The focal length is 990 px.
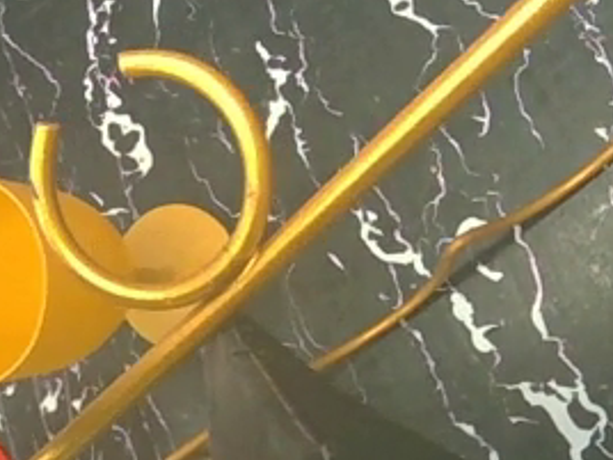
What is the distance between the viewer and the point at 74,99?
545mm

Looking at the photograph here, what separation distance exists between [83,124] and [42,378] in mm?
145

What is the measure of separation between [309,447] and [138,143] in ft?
1.47

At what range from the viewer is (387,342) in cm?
47.2

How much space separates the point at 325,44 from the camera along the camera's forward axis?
48.9cm

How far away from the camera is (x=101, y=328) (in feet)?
1.29

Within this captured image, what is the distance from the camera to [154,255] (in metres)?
0.52

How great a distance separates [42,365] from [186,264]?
5.84 inches

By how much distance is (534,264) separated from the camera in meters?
0.45

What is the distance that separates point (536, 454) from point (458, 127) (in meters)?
0.14

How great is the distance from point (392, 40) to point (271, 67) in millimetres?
61

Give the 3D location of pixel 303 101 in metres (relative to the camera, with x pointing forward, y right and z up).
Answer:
(0.492, -0.004, 0.062)

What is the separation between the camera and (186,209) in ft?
1.68

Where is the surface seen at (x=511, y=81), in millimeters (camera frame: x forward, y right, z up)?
(456, 85, 65)

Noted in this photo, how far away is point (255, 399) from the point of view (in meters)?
0.11

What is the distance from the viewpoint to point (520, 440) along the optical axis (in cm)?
44.9

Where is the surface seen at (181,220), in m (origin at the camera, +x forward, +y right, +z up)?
(0.511, -0.065, 0.005)
